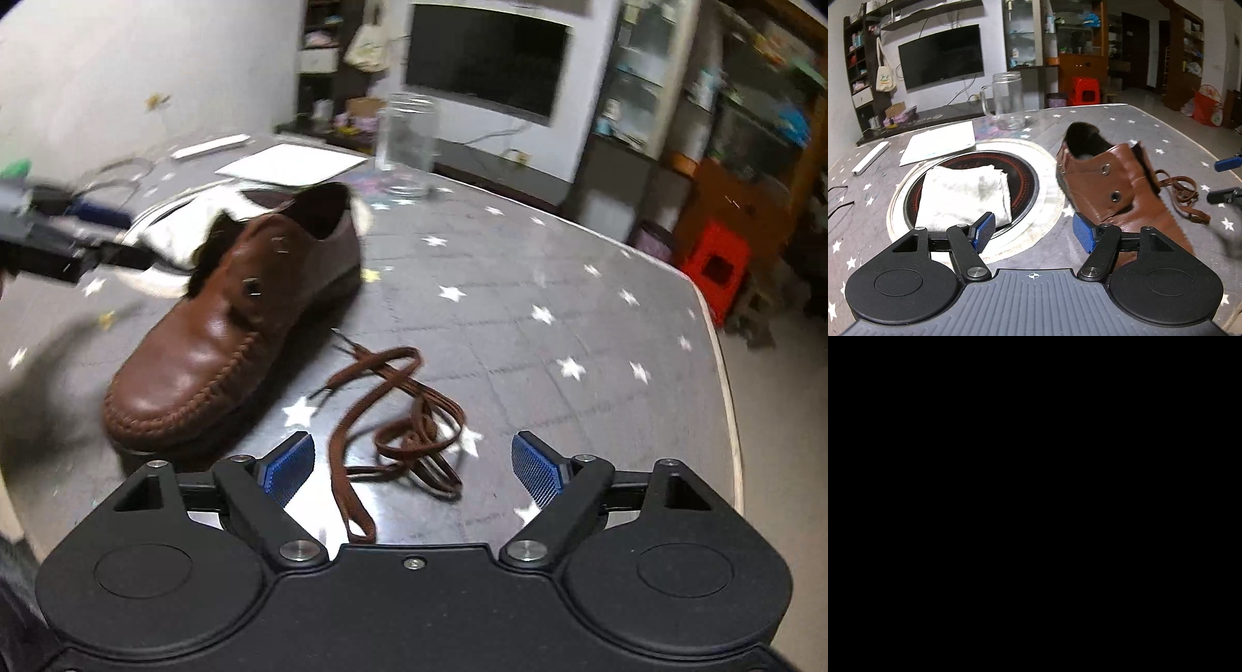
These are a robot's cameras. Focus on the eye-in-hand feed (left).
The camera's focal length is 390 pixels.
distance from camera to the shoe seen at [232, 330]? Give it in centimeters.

19.3 cm.

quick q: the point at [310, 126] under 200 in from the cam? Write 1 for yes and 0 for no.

1

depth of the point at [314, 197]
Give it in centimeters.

29.0 cm.

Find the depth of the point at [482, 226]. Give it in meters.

0.462 m.

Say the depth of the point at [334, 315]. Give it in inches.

11.6 in.

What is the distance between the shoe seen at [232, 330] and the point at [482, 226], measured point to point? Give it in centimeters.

35.3 cm.

